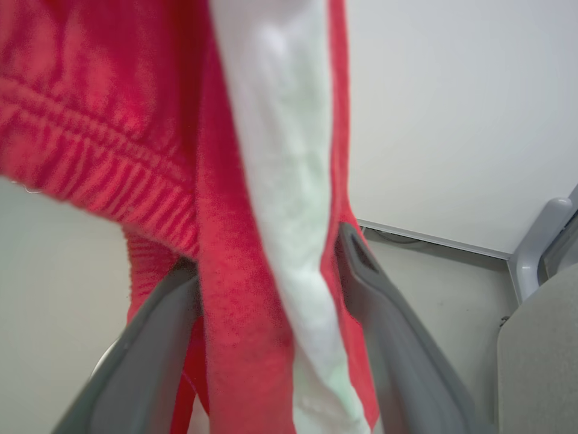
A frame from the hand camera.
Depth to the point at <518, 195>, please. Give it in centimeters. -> 56.7 cm
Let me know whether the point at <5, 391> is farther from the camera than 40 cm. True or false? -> true
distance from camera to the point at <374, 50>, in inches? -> 19.5 in
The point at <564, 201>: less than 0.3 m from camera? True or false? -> false
